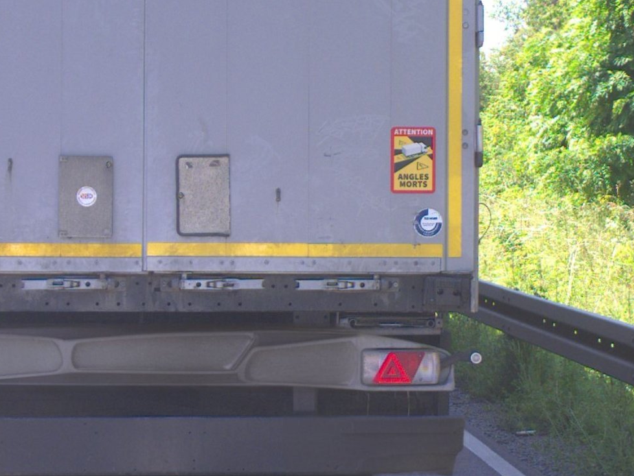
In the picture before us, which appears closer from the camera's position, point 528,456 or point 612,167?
point 528,456

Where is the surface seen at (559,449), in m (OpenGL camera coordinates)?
(1.39, -1.21, -12.87)

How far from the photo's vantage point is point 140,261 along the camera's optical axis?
8329 millimetres

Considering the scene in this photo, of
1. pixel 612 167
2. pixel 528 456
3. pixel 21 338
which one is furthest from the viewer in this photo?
pixel 612 167

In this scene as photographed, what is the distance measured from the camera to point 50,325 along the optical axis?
10720 millimetres

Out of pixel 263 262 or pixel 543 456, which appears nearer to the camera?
pixel 263 262

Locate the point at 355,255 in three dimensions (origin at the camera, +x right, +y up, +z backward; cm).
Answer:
(14, -6, -834)

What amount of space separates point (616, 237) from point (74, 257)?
17.1 metres

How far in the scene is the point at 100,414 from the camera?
31.0 feet

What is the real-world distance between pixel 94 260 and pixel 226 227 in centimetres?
55

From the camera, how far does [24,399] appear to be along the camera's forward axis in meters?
9.23

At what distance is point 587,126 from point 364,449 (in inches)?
1028

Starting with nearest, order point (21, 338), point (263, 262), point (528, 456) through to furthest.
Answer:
point (263, 262) < point (21, 338) < point (528, 456)

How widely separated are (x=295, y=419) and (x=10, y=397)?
4.50ft

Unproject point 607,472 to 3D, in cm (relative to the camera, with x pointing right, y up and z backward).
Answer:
(137, -109, -1053)

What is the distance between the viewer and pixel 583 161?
29.2 m

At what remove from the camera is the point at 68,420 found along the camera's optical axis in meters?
9.39

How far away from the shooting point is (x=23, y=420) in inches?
361

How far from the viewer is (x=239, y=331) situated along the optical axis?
11.8 m

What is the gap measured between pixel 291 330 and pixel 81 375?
238 cm

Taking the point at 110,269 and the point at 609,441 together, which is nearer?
the point at 110,269

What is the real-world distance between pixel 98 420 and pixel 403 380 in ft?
5.23

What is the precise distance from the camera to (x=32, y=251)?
830 centimetres
